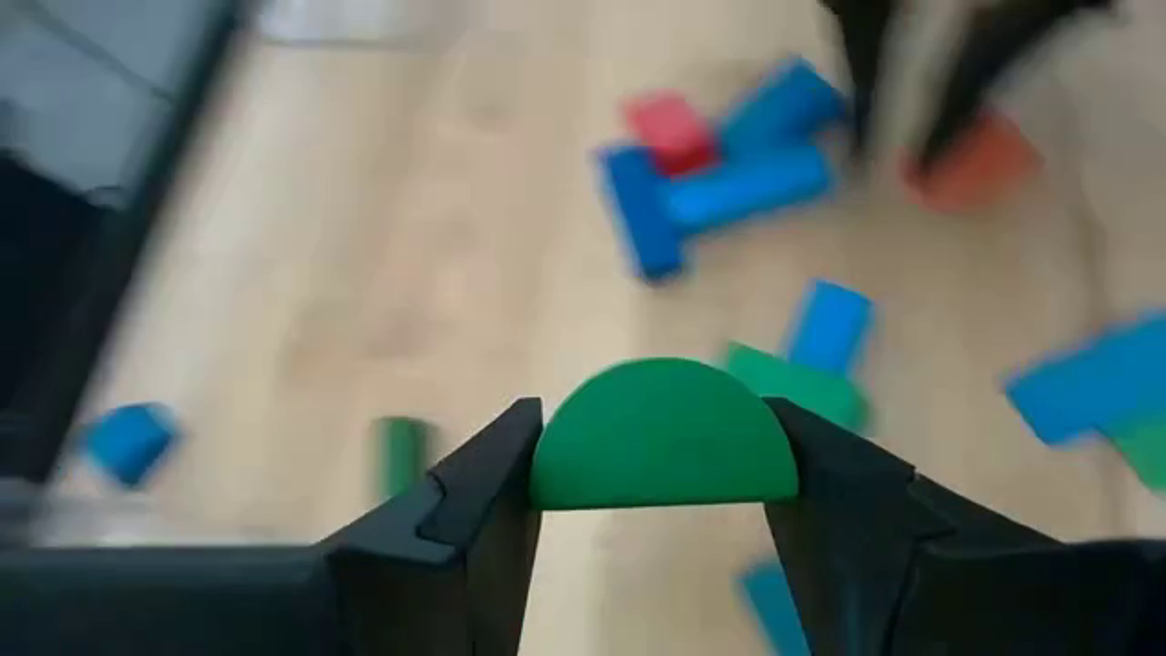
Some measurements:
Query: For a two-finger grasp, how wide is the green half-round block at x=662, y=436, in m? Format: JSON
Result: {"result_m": 0.021}
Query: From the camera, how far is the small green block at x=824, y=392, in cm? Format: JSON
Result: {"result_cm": 22.1}
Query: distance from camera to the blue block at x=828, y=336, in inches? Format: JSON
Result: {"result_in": 9.7}
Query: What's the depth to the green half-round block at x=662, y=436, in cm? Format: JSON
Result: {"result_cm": 8.4}
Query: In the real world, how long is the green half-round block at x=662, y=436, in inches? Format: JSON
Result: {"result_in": 1.4}
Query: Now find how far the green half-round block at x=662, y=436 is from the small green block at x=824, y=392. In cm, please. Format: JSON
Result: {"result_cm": 15.8}
